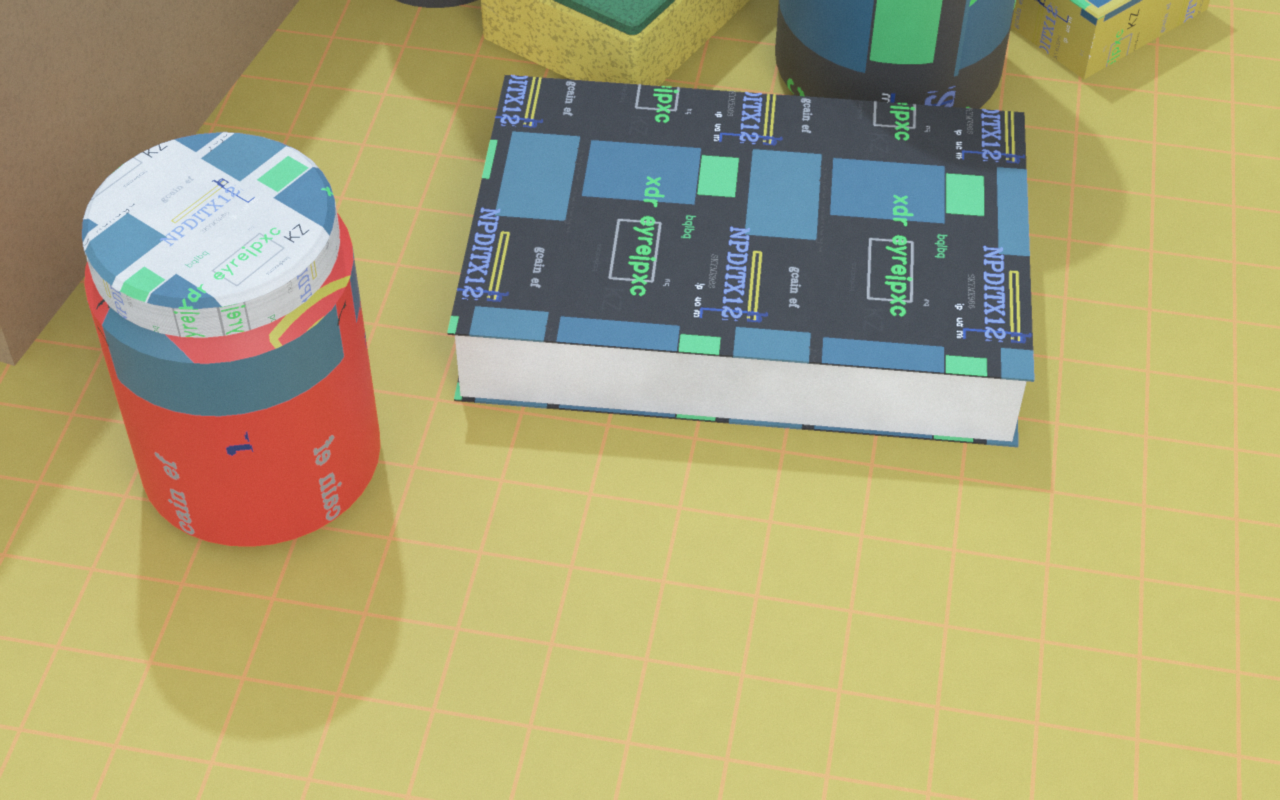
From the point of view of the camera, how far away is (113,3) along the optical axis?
641 millimetres

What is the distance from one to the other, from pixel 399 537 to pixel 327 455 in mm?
40

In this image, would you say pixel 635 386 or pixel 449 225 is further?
pixel 449 225

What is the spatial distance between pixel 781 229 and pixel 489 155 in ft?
0.336

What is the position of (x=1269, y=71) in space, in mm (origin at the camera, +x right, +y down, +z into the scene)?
(237, -124, 745)

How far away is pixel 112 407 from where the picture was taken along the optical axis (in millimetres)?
634

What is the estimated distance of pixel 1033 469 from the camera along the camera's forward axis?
2.034 feet

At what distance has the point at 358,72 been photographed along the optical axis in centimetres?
74.1

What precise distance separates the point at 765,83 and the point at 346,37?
6.32 inches

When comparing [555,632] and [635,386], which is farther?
[635,386]

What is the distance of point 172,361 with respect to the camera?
529mm

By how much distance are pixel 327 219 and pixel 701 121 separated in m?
0.181

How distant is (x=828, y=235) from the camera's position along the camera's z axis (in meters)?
0.640

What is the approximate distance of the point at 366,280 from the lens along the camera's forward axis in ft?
2.202

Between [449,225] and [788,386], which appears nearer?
[788,386]

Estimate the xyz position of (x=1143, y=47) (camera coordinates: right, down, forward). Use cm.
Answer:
(19.2, -13.4, 75.4)

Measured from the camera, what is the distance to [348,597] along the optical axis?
587 mm

